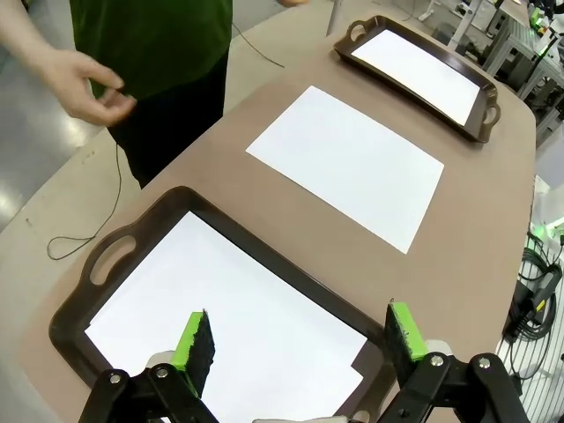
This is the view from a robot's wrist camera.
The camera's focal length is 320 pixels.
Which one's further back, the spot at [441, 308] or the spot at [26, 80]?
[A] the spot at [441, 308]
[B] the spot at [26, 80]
B
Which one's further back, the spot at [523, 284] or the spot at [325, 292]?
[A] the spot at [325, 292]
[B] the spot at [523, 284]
B
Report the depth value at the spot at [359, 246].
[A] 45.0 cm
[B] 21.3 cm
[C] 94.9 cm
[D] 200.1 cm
A
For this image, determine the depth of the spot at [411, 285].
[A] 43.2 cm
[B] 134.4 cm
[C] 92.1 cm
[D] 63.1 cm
A
